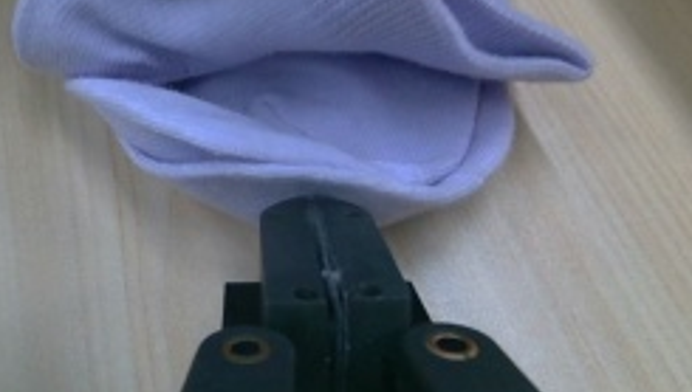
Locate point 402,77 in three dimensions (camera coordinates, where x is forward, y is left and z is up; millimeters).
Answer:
(124, -11, 23)

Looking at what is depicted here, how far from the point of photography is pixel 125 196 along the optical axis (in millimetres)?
119

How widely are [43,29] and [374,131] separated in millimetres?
59

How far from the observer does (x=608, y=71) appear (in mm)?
140

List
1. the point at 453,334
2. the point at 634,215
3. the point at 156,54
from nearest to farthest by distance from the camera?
the point at 453,334 < the point at 156,54 < the point at 634,215

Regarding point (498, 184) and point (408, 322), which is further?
point (498, 184)

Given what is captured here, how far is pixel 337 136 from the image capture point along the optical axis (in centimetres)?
10.6

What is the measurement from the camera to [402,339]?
6.8cm

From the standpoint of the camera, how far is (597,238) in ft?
0.40

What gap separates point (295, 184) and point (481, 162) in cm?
4.5

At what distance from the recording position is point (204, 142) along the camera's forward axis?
8.7 cm

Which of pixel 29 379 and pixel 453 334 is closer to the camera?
pixel 453 334

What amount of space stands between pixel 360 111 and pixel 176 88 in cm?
3.5

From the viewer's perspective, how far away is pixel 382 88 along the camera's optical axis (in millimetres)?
117

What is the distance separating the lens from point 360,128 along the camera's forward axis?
10.9 centimetres

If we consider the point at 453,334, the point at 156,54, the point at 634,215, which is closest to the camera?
the point at 453,334

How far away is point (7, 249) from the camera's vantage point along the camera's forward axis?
112 mm

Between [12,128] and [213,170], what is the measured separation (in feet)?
0.21

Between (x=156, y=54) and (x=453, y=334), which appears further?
(x=156, y=54)

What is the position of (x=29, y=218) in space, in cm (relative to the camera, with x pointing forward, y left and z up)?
(11.6, 6.3, -0.4)

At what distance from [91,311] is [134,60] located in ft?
0.15

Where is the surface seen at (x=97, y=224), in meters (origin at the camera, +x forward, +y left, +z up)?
(0.116, 0.049, -0.006)
